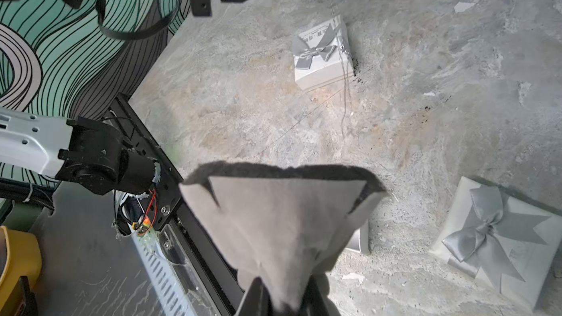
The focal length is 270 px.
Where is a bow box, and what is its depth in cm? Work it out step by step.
Position in the image: (500, 237)
Edge pixels: (479, 283), (516, 198)
Span in pixels = sqrt((516 - 479)^2 + (283 - 198)^2) = 93 px
Physical span ≈ 7.5 cm
Depth = focal length * physical span / span in pixels = 270 * 7.5 / 93 = 21.8 cm
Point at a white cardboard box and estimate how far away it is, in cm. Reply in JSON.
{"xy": [529, 255], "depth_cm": 22.0}
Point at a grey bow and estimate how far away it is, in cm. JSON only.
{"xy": [323, 49], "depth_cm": 35.3}
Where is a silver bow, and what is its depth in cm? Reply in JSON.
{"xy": [473, 245], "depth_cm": 24.0}
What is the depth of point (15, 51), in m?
0.533
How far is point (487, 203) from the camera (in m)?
0.243
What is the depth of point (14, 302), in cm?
51.6
